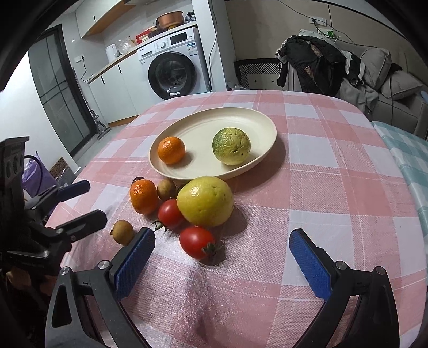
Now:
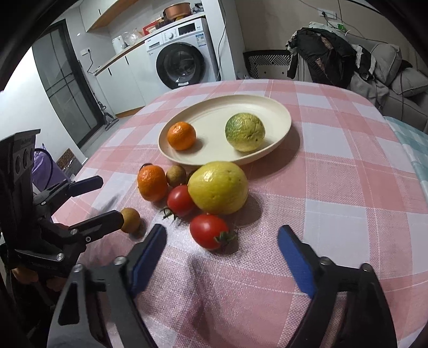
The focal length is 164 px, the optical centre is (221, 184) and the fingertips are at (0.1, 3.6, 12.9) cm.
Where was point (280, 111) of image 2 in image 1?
[266, 123]
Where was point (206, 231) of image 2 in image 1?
[194, 243]
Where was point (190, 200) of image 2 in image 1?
[179, 213]
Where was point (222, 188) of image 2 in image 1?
[207, 203]
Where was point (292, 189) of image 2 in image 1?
[276, 201]
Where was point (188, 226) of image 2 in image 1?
[178, 237]
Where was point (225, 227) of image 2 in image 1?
[211, 238]
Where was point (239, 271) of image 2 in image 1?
[226, 279]
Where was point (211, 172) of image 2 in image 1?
[198, 187]
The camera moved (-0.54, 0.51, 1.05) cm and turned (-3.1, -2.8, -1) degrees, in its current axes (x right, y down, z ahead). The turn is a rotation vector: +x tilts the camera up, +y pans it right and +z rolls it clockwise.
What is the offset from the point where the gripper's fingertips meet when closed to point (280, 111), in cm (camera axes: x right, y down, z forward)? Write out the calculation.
Match in image 1: (266, 123)
Lens distortion: too large to triangulate
Depth by eye ~ 24.1 cm
Right of the camera ~ 9.8 cm
Down from the camera ~ -12.3 cm
From the fingertips = (right, down, depth) - fingertips = (9.8, -12.3, 24.1) - (0.1, 3.6, 12.9) = (9.7, -15.9, 11.2) cm
Would closing now pinch that exact spot? no
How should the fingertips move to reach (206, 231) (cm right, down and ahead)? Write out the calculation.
Match in image 1: (194, 243)
Lens distortion: small
With the camera's turn undone = (194, 243) rotated by (3.1, 2.8, 1) degrees = (202, 232)
Parallax in x = 202 - 206 = -4 px, too small to triangulate
Depth by eye ~ 13.0 cm
Right of the camera = (x - centre x) * depth / focal length = (206 - 221) * 13.0 / 164 = -1.2 cm
Down from the camera = (y - centre y) * depth / focal length = (231 - 184) * 13.0 / 164 = 3.7 cm
From the fingertips = (right, down, depth) - fingertips = (-1.2, 3.7, 13.0) - (0.1, 3.6, 12.9) = (-1.3, 0.1, 0.1) cm
Would closing now pinch that exact spot? yes
